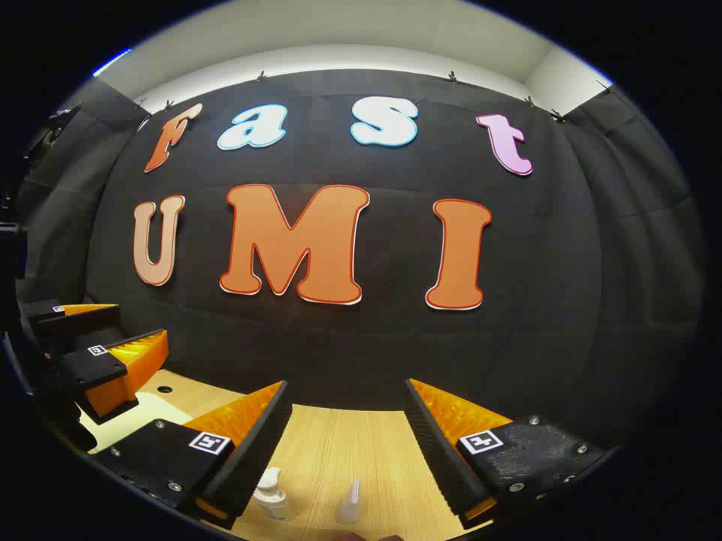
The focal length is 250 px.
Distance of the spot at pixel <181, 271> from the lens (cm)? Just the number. 52.9
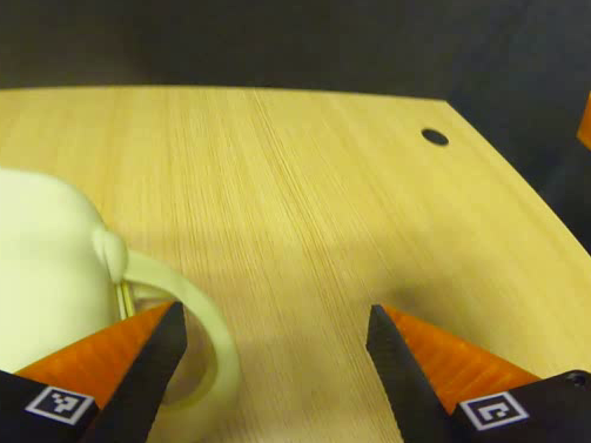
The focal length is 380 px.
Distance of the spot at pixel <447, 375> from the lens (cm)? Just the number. 10.0
